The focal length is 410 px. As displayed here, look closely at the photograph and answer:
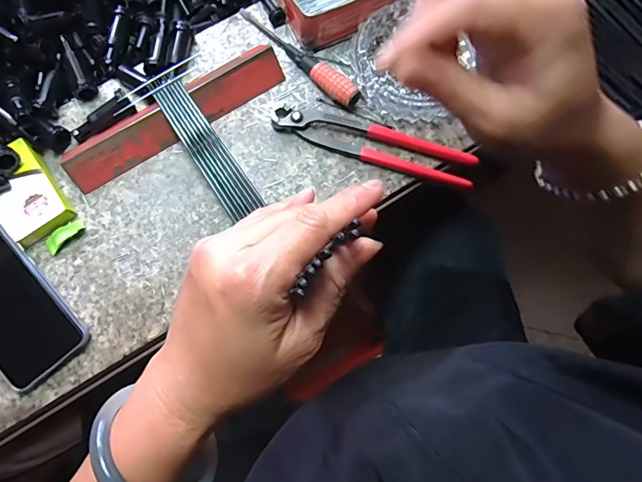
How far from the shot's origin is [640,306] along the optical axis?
0.306m

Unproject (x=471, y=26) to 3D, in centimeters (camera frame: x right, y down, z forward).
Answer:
(5.9, -8.6, 16.9)

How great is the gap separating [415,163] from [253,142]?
16.1 cm

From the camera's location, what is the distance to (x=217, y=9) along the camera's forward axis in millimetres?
439

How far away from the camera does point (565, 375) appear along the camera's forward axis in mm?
334

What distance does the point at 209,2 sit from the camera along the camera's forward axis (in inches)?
17.25

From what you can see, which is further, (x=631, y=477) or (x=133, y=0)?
(x=133, y=0)

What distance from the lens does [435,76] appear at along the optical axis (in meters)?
0.183

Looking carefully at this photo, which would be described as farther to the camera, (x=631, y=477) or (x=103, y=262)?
(x=103, y=262)

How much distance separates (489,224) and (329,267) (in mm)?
443

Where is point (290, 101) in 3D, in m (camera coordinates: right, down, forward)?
(-0.034, -0.143, 0.418)

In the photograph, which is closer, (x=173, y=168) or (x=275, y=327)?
(x=275, y=327)

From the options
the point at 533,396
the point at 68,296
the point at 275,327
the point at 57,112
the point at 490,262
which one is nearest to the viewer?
the point at 275,327

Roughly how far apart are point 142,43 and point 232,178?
0.594 feet

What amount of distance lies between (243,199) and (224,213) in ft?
0.077

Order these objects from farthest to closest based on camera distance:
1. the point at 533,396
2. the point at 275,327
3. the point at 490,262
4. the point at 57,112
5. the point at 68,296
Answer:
the point at 490,262 → the point at 57,112 → the point at 68,296 → the point at 533,396 → the point at 275,327

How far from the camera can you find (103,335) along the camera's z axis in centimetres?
35.5

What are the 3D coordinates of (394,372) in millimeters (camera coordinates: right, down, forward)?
(78, 144, 472)

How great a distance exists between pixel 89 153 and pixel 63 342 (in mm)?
172

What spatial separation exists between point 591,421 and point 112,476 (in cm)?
26.7

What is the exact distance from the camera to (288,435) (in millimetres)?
398

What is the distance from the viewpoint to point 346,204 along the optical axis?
0.183 meters

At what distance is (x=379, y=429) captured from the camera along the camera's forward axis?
36.2 centimetres
